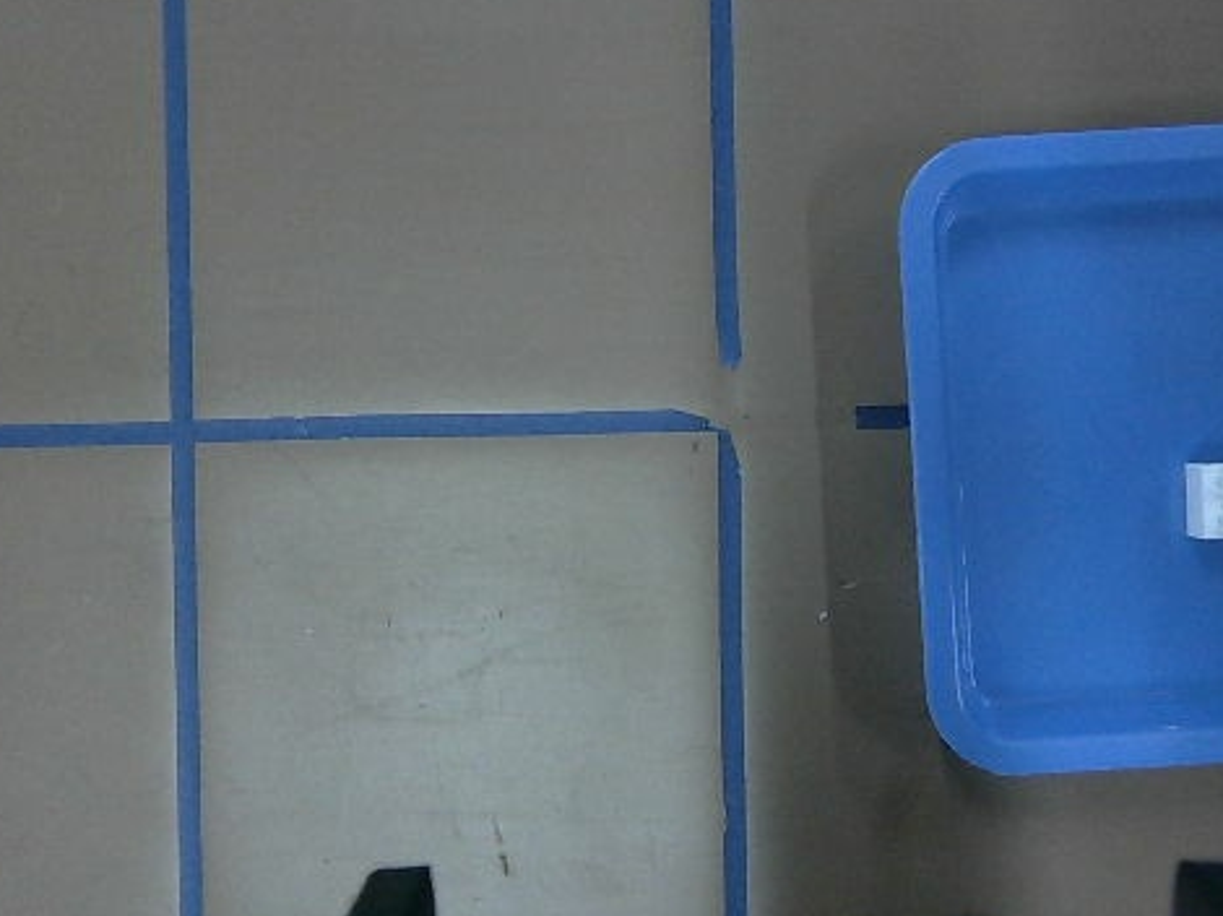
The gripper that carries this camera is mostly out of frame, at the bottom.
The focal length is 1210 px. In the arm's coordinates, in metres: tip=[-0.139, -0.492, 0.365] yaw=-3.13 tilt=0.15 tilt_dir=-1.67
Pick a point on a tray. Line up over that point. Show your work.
Tray: at (1146, 303)
Spot straight below the gripper: (741, 604)
Error right in the image: about 0.182 m
Error up in the image: about 0.128 m
Image right, in the arm's axes = (cos(yaw), sin(yaw)) = (cos(-3.13), sin(-3.13)) = (-1.000, -0.012)
Image up, in the arm's axes = (-sin(yaw), cos(yaw)) = (0.012, -1.000)
Move = error right * image right + error up * image up = 0.182 * (-1.000, -0.012) + 0.128 * (0.012, -1.000) = (-0.180, -0.130) m
Goal = tip + move = (-0.139, -0.492) + (-0.180, -0.130) = (-0.319, -0.622) m
Distance to move = sqrt((-0.180)^2 + (-0.130)^2) = 0.222 m
Lined up already (within 0.02 m)? 0.222 >= 0.02, so no
